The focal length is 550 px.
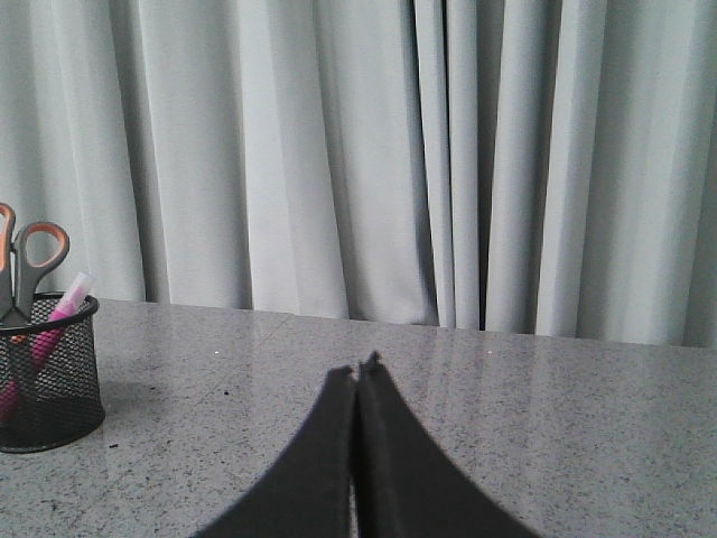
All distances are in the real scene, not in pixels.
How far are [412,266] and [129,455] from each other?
0.40 metres

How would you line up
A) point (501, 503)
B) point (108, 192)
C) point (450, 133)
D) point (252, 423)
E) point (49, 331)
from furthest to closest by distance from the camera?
point (108, 192) > point (450, 133) > point (252, 423) > point (49, 331) > point (501, 503)

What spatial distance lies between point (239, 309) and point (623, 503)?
50.8 centimetres

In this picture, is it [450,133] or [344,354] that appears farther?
[450,133]

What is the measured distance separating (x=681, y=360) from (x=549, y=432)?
231 mm

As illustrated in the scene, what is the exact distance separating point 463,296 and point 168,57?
461 mm

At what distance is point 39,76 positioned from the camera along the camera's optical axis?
2.475 feet

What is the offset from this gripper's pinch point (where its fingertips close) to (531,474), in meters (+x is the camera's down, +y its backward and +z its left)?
(0.119, -0.267, -0.117)

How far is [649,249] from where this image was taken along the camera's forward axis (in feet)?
2.01

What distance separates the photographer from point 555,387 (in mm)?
515

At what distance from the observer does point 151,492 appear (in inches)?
14.24

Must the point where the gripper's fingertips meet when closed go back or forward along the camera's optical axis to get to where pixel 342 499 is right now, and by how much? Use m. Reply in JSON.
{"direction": "back", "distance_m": 0.049}

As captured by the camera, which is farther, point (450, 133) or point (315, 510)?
point (450, 133)

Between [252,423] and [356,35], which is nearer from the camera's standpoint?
[252,423]

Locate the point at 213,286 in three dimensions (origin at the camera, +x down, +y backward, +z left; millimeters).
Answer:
(39, -744, 202)

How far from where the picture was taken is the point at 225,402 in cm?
48.3

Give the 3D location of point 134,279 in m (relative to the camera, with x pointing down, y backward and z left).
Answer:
(0.031, -0.762, 0.315)

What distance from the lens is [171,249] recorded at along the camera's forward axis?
735 mm

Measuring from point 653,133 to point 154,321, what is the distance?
611mm

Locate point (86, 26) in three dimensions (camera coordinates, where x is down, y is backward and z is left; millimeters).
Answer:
(-283, -679, 339)

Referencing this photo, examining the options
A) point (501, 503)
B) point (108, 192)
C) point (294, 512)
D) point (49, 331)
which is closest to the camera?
point (294, 512)

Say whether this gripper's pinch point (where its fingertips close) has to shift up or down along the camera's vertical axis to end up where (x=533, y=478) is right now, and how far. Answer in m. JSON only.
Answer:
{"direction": "down", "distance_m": 0.120}

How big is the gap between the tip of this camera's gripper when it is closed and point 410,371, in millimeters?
442

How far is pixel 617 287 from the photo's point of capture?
2.109 feet

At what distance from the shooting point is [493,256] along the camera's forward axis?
0.65 metres

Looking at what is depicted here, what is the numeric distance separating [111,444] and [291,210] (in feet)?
1.13

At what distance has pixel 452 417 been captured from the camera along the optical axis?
1.508 ft
